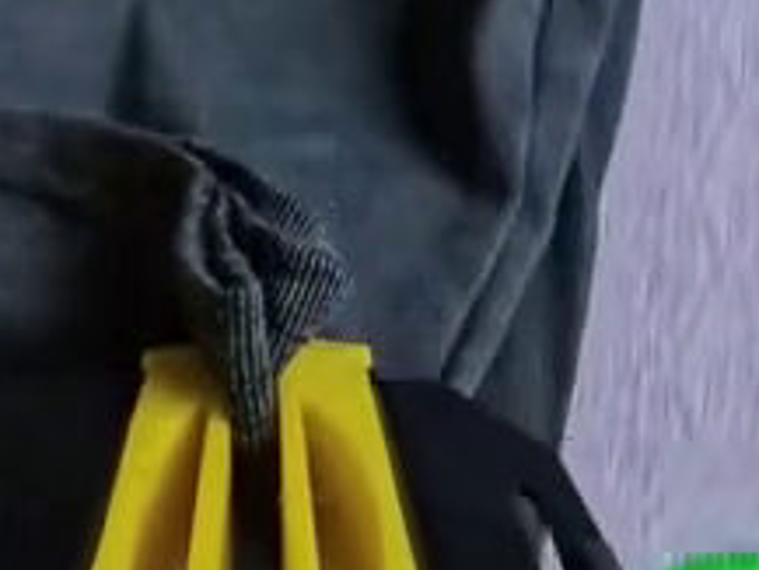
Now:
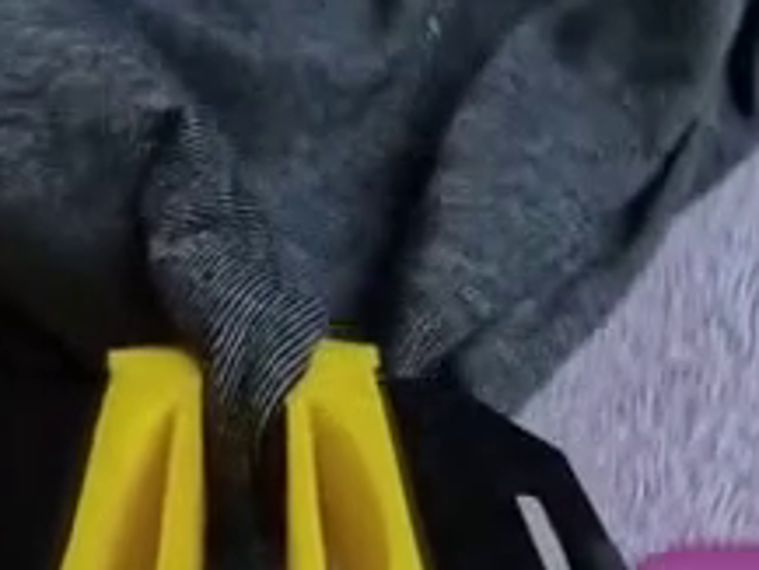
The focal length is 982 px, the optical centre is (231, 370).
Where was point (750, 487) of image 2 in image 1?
out of view
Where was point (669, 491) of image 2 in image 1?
out of view
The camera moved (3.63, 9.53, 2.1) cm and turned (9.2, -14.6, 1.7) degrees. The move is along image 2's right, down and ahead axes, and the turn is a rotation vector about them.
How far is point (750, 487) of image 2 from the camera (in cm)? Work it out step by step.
Match in image 1: out of view, so can't triangulate
Depth ≈ 18.7 cm
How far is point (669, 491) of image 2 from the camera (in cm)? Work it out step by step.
Match in image 1: out of view, so can't triangulate
Depth ≈ 19.6 cm
